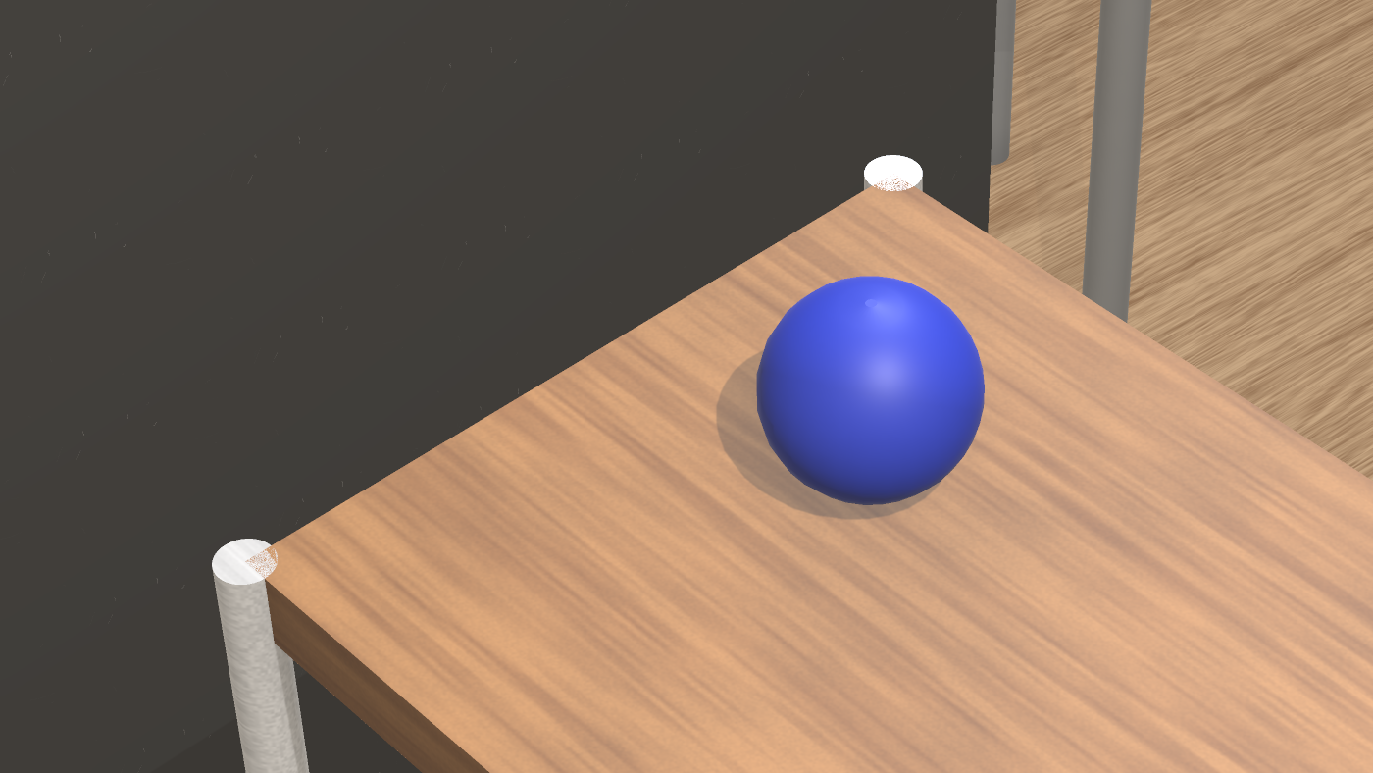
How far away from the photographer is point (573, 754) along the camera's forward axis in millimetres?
574

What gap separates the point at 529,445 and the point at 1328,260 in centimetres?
181.5

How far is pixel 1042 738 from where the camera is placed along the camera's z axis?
1.883 feet

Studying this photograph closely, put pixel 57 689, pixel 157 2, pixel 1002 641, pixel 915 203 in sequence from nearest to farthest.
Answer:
pixel 1002 641
pixel 915 203
pixel 157 2
pixel 57 689

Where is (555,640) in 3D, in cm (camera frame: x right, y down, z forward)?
(-2.2, 4.3, 59.4)

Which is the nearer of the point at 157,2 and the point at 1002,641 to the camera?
the point at 1002,641

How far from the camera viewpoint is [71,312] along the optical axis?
0.825 m

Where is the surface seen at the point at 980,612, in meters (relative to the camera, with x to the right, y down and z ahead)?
(0.050, 0.039, 0.596)

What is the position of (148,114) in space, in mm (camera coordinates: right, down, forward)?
(-124, -63, 808)

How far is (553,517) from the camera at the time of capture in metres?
0.616

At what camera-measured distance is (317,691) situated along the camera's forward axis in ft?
3.140

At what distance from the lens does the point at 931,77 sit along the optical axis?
985mm

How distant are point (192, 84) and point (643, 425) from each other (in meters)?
0.222

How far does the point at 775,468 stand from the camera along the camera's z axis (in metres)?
0.624

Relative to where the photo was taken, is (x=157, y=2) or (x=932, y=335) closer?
(x=932, y=335)

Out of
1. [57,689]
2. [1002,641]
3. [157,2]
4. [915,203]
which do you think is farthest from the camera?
[57,689]

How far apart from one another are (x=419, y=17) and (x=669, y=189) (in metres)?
0.117

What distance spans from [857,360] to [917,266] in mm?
79

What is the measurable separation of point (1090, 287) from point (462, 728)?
4.946 ft

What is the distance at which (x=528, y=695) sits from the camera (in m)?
0.584

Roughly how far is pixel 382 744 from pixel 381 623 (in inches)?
15.61

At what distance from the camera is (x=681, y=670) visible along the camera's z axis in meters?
0.588

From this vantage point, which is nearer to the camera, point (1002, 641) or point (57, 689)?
point (1002, 641)
